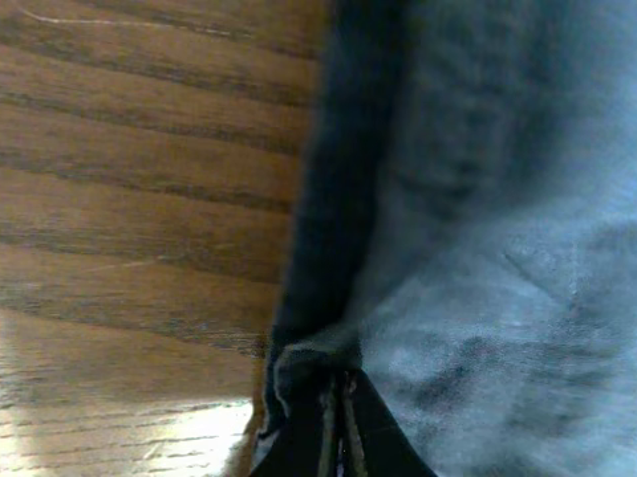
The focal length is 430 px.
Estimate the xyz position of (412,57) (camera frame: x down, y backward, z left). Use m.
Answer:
(-0.035, -0.081, -0.018)

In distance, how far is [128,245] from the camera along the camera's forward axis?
8.0cm

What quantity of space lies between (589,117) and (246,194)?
2.94 inches

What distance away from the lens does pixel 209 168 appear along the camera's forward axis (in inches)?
3.15

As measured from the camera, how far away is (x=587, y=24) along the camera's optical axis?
3.34 inches

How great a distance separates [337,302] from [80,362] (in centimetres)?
5.1

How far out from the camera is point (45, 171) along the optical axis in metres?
0.074

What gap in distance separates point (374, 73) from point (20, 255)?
0.071m

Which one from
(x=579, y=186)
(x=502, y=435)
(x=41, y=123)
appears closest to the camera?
(x=41, y=123)

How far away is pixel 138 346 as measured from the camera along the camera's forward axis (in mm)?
85

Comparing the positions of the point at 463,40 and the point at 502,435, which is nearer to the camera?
the point at 463,40

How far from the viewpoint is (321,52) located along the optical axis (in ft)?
0.260

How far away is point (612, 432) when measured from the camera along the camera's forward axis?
0.122 metres

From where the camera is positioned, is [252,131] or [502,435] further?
[502,435]

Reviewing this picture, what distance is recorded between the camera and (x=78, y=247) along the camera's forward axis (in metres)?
0.078

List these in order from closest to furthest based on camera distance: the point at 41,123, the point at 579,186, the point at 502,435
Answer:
the point at 41,123 → the point at 579,186 → the point at 502,435

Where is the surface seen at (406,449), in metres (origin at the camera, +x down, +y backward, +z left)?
(0.031, -0.062, -0.013)

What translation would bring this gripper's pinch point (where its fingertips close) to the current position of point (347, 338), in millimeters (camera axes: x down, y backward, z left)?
(-12, 2, -2)

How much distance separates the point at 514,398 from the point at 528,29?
0.290 feet

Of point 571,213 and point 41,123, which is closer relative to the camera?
point 41,123

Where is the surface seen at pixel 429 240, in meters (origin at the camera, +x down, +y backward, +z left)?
(0.000, -0.092, -0.024)

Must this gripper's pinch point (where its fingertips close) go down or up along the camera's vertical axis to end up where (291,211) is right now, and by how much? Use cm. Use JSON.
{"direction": "up", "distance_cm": 3.9}

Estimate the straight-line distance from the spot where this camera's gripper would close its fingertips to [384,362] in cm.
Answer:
1.3

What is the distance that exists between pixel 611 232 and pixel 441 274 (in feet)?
0.144

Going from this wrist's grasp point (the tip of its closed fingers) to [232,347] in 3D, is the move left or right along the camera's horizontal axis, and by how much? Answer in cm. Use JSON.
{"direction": "left", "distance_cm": 2.1}

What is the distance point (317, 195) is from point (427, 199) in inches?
0.92

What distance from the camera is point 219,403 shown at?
0.303ft
